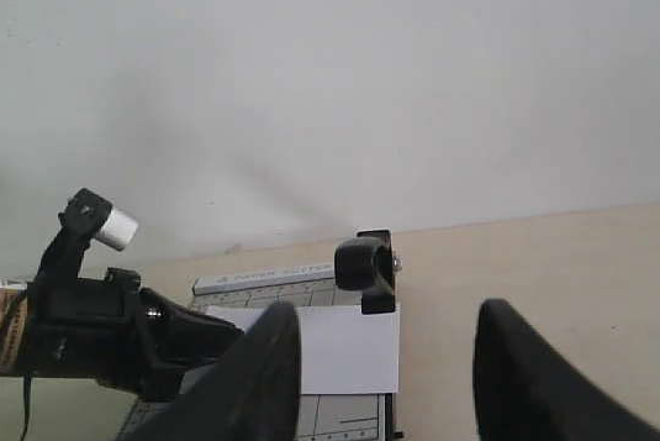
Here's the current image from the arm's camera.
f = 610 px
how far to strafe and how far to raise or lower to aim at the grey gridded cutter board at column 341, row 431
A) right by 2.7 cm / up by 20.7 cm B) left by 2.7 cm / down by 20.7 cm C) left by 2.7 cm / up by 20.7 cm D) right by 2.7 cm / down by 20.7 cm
B
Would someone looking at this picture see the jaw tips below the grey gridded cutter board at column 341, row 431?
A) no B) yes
A
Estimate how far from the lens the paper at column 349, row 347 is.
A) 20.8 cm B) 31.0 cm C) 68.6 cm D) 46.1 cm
D
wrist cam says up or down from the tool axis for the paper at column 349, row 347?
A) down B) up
A
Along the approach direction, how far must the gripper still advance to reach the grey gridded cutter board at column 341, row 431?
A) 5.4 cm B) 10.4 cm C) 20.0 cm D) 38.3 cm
C
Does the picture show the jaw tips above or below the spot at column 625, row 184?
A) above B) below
B
